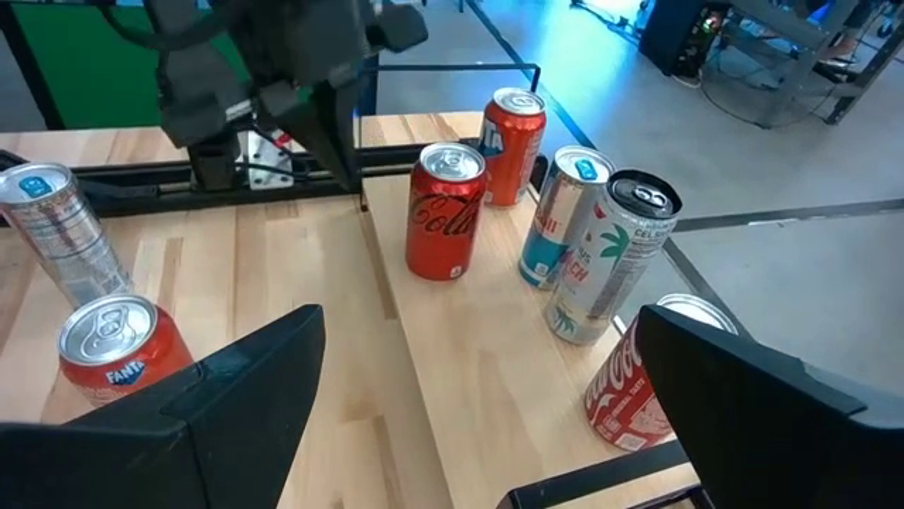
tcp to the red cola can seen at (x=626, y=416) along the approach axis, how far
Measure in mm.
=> 162 mm.
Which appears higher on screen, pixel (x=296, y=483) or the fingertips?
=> The fingertips.
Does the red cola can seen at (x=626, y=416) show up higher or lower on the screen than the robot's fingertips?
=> Lower.
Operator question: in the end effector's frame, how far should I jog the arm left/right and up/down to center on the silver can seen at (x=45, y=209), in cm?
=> 32.1 cm to the left, then 3.9 cm down.
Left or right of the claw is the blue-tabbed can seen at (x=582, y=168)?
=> Right.
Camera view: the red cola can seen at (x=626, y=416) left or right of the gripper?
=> Right.
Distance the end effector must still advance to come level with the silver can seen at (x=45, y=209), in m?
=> 0.242 m.
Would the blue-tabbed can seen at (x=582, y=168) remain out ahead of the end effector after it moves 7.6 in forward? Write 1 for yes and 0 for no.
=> 1
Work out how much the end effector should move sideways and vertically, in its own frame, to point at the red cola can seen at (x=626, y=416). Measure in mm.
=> 113 mm to the right, then 165 mm down.
